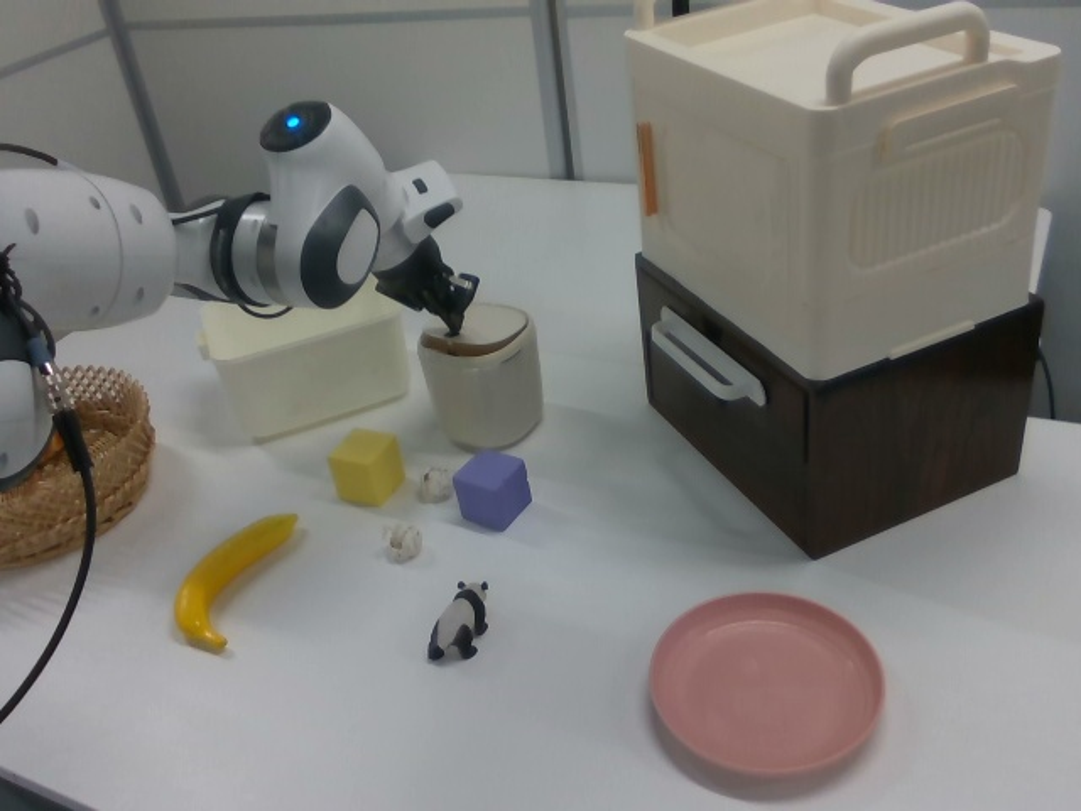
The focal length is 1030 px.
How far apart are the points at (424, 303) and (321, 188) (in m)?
0.27
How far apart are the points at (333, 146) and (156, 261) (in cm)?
24.2
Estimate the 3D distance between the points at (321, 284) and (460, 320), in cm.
30.1
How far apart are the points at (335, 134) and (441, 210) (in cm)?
15.1
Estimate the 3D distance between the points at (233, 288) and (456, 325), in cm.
31.7
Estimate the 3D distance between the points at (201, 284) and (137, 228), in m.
0.24
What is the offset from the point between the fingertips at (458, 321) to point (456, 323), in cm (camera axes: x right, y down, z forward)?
-0.1, 0.3, -1.5
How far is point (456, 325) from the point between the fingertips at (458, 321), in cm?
1.5
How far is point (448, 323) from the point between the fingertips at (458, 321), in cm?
2.1
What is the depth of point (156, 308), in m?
0.74
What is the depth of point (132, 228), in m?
0.69
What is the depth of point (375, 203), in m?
0.96
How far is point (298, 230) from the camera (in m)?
0.89
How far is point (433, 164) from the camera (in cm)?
104.0
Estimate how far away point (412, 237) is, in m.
1.02
